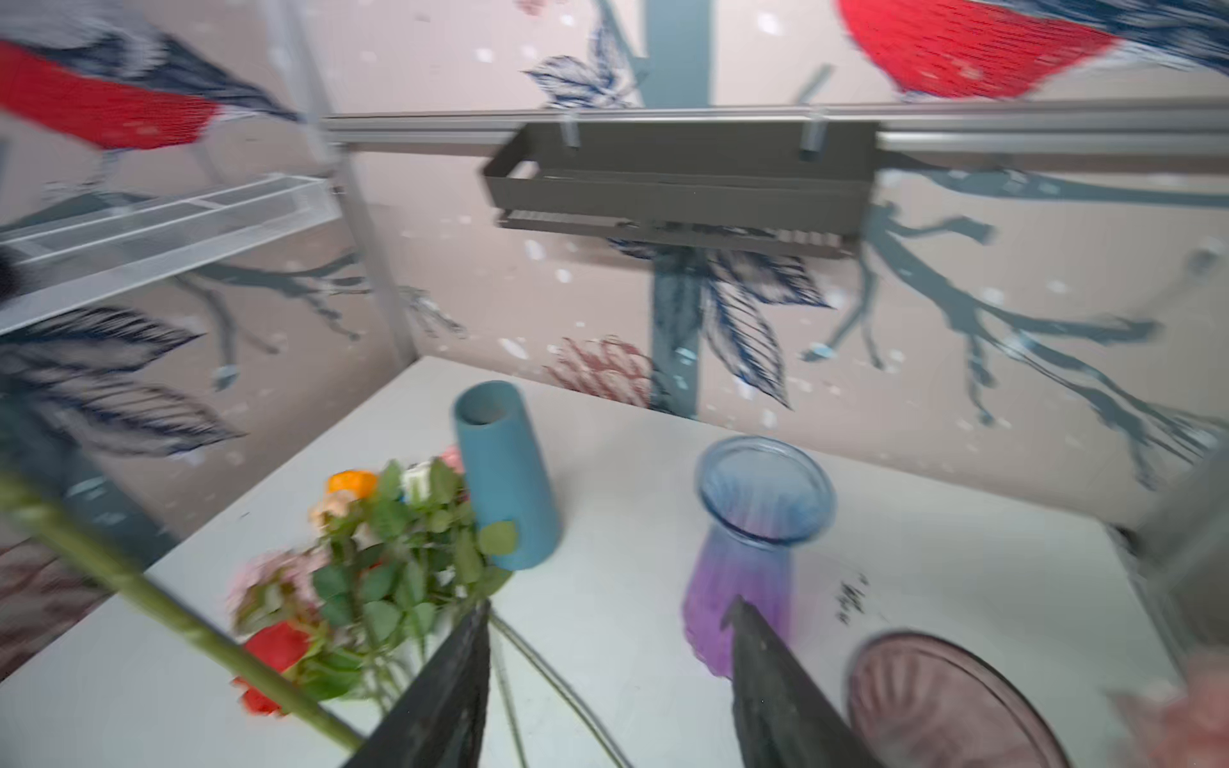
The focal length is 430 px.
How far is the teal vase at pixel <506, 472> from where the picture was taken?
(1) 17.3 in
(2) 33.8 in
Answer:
1
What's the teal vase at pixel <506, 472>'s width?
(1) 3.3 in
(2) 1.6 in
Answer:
1
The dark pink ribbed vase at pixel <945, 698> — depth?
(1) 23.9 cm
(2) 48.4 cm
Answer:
1
